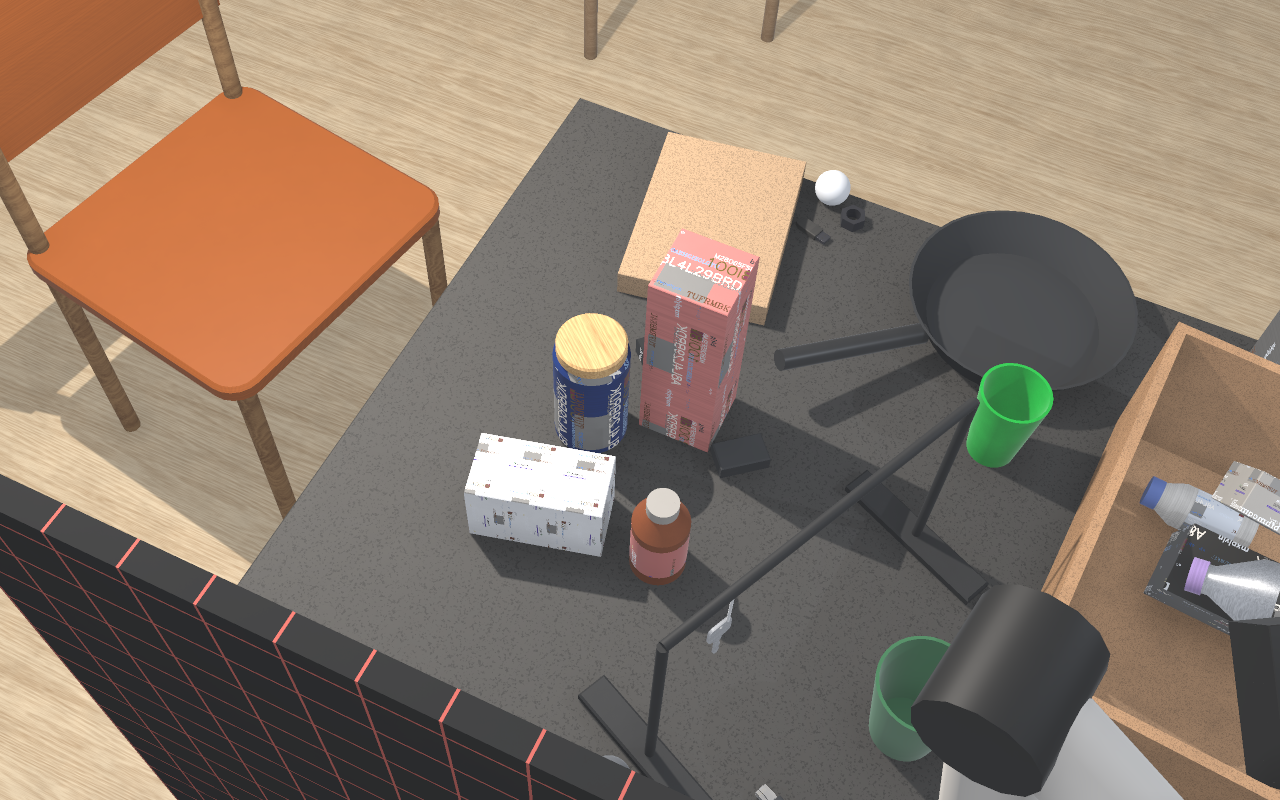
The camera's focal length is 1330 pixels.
depth of the box at (540, 494): 121 cm
nearer of the USB stick at (812, 230) and the bottle at (659, 537): the bottle
3D distance between the jar at (591, 382) and the surface at (1278, 419): 64 cm
